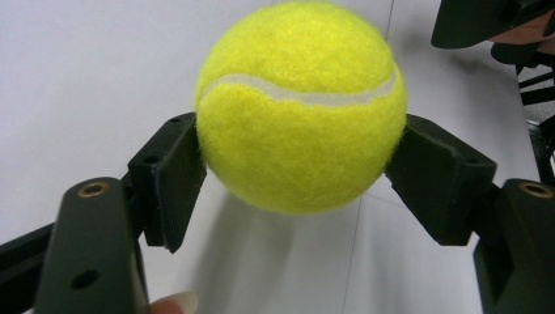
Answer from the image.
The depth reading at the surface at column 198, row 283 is 114mm.
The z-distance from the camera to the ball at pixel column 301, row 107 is 55mm.
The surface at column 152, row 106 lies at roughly 155mm from the camera.
